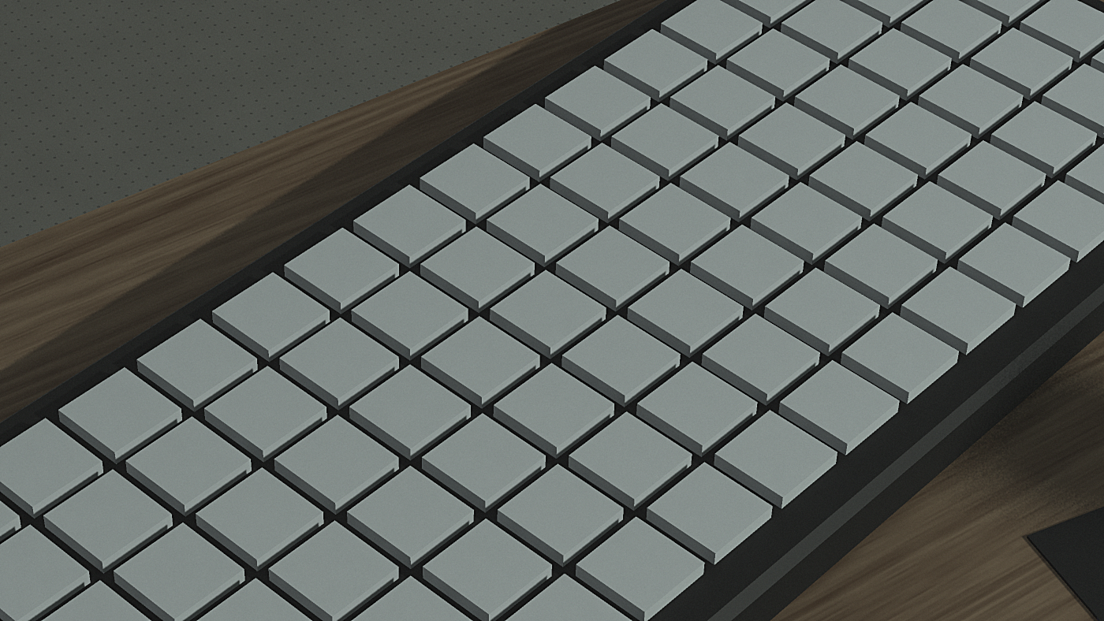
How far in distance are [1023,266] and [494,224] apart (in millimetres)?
106

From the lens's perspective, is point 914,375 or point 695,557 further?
point 914,375

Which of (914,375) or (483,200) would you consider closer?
(914,375)

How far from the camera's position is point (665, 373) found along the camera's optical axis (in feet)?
1.630

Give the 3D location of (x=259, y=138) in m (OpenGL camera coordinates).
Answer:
(-0.190, 0.112, -1.690)

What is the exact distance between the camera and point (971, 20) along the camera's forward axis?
0.581 meters

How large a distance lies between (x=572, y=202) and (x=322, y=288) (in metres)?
0.058

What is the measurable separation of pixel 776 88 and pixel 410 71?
1.201m

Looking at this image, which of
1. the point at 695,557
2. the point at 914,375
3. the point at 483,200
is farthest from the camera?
the point at 483,200

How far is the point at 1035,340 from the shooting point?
50.7cm

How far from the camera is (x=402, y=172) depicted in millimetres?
541

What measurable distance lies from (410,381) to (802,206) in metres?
0.094

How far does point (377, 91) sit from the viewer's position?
1.731 meters

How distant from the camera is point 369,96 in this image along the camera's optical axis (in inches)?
67.97

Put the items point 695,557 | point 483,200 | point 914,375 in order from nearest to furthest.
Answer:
1. point 695,557
2. point 914,375
3. point 483,200

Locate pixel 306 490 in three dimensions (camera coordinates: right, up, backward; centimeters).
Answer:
(-4.4, -3.3, -47.1)

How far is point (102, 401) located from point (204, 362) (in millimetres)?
21

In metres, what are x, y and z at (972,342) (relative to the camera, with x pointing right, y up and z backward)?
(0.081, -0.006, -0.503)

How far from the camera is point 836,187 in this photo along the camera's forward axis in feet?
1.758

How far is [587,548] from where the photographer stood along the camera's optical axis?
463 mm

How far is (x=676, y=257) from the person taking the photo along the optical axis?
1.706 feet

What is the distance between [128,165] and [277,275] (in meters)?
1.178
